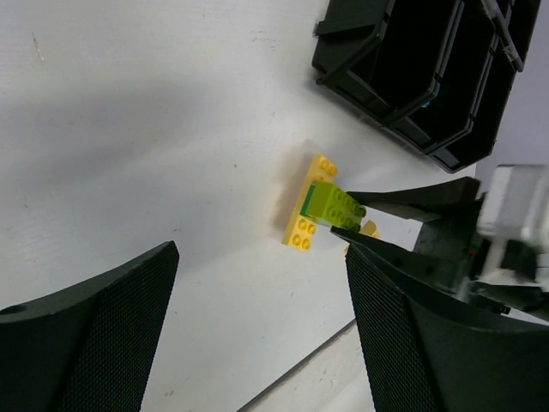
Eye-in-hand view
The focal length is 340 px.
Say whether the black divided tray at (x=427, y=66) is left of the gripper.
No
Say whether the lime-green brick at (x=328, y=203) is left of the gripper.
No
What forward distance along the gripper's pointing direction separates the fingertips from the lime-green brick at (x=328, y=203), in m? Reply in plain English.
The gripper's remaining advance to be level with the lime-green brick at (x=328, y=203) is 0.108 m.
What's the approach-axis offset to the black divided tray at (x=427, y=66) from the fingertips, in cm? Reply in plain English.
The fingertips would draw level with the black divided tray at (x=427, y=66) after a forward move of 26.8 cm.
